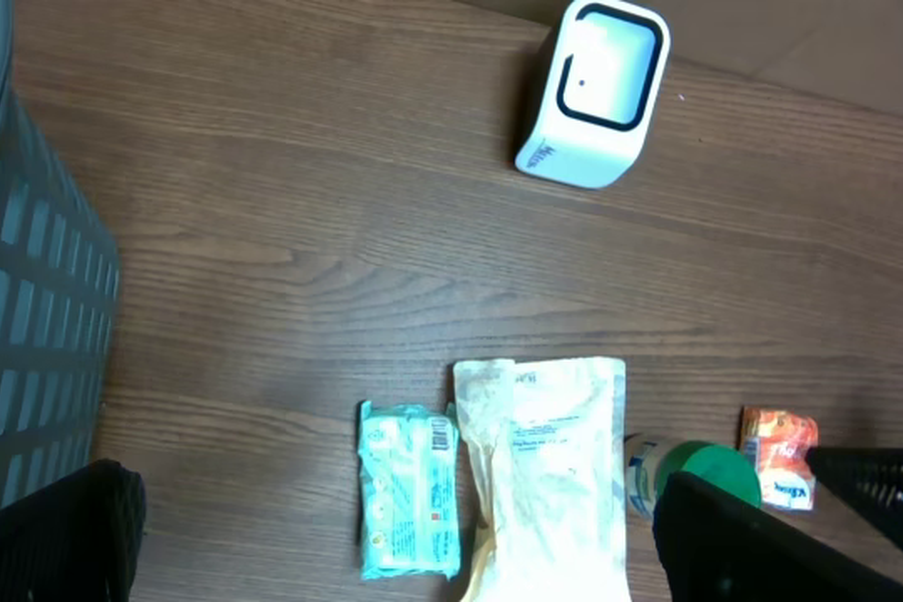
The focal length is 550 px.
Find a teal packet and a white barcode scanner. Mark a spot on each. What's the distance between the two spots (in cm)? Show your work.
Teal packet: at (410, 435), depth ≈ 40.3 cm
White barcode scanner: at (602, 56), depth ≈ 41.4 cm
Difference in the image plane ≈ 32.3 cm
Depth difference = 41.4 - 40.3 = 1.1 cm
Distance = √(difference in the image plane² + depth difference²) = √(32.3² + 1.1²) = 32.3 cm
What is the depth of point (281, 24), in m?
0.457
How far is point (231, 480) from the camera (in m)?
0.398
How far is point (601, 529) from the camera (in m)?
0.407
